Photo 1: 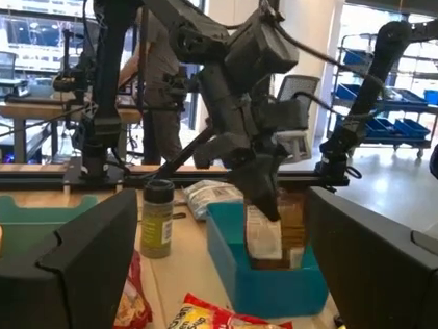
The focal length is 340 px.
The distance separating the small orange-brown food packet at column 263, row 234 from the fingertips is 31.7 centimeters.
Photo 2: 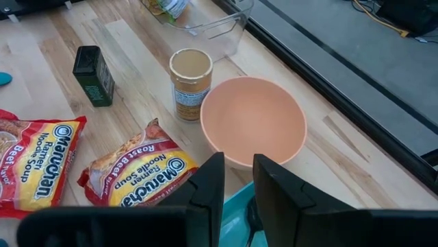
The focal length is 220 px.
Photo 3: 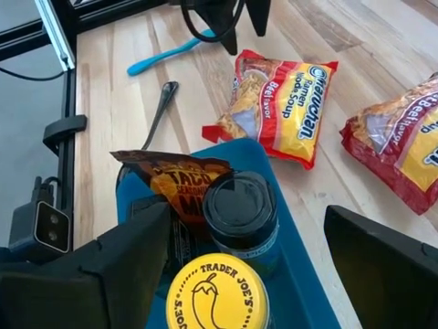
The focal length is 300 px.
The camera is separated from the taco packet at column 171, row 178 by 21.0 centimeters.
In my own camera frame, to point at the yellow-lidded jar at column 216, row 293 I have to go down.
